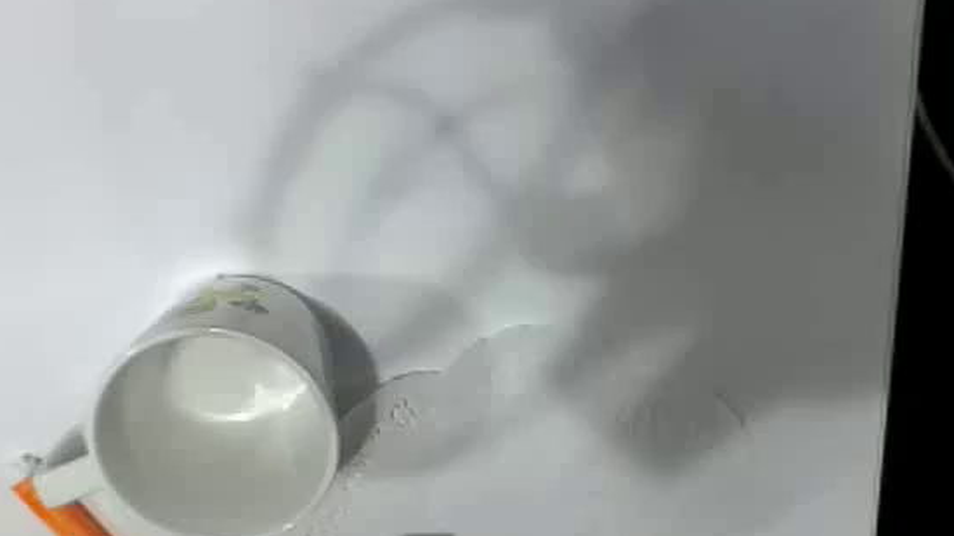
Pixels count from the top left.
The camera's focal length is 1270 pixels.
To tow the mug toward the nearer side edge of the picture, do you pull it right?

no

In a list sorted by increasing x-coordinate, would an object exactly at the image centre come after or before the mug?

after

